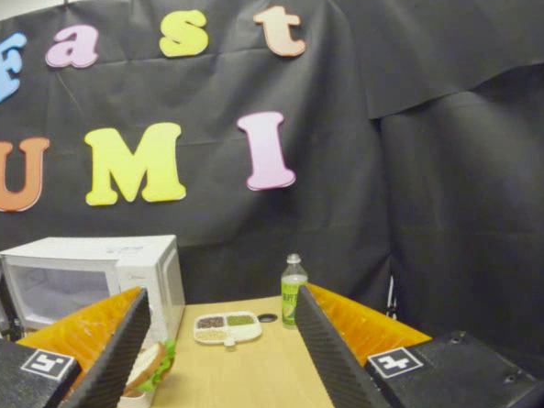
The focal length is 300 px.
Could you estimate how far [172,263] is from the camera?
0.695m

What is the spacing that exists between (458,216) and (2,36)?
71.53 inches

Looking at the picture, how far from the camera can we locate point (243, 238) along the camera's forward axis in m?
0.979

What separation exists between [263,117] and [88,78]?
0.687 metres

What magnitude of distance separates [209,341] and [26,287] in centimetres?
51.2

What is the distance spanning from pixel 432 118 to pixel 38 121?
134.6 cm

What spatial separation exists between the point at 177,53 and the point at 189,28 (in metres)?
0.145

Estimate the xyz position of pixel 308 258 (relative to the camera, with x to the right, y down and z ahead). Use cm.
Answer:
(13.4, 21.7, 102.7)

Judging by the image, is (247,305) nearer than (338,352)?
No

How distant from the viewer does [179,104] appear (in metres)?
0.939

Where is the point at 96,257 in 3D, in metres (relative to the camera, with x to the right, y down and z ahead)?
(-0.361, 0.138, 0.536)

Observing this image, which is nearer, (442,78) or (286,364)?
(286,364)

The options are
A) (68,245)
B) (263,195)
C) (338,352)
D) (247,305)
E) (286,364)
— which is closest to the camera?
(338,352)

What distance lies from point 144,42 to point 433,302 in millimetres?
1460

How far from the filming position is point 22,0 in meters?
0.871

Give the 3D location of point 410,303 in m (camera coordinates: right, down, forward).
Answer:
(0.503, 0.400, 0.914)

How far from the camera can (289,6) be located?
3.345ft

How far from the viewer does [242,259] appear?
97.8 centimetres

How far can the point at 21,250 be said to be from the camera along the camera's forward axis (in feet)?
1.762

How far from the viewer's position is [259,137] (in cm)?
98.9

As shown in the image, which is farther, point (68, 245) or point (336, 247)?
point (336, 247)

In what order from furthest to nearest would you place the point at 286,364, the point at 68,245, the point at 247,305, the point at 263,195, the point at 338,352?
the point at 263,195 → the point at 247,305 → the point at 68,245 → the point at 286,364 → the point at 338,352

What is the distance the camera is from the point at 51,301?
2.089ft
